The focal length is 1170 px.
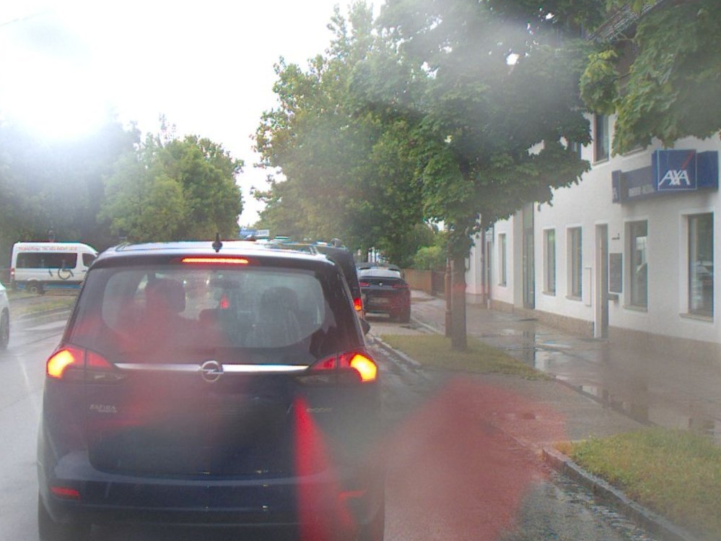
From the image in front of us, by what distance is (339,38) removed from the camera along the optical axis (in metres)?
48.1

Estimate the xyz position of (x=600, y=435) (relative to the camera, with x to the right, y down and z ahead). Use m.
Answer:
(2.03, 1.33, 9.95)

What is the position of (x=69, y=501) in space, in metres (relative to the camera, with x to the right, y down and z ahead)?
(-1.34, 1.02, 5.34)

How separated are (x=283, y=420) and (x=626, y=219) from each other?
1890cm

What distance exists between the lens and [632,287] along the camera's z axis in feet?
76.9

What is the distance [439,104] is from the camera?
18814 millimetres

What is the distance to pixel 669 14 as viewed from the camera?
7005 millimetres

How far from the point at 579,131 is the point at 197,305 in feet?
48.8

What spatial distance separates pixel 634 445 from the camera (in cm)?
974

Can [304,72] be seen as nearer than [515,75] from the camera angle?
No

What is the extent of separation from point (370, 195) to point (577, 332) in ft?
63.8

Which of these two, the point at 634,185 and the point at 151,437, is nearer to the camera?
the point at 151,437

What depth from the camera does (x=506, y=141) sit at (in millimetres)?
20280

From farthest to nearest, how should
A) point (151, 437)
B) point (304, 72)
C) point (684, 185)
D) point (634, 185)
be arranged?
point (304, 72) → point (634, 185) → point (684, 185) → point (151, 437)

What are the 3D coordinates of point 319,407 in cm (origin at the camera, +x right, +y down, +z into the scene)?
(-19, 61, 545)

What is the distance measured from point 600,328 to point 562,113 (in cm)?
645

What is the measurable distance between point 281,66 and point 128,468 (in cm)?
4518

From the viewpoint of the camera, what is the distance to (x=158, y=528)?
17.3 feet

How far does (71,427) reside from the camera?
537cm

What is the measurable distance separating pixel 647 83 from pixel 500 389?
6856 millimetres

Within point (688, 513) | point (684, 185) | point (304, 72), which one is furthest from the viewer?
point (304, 72)

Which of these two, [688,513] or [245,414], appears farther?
[688,513]

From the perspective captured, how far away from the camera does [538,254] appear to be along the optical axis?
32.4 m
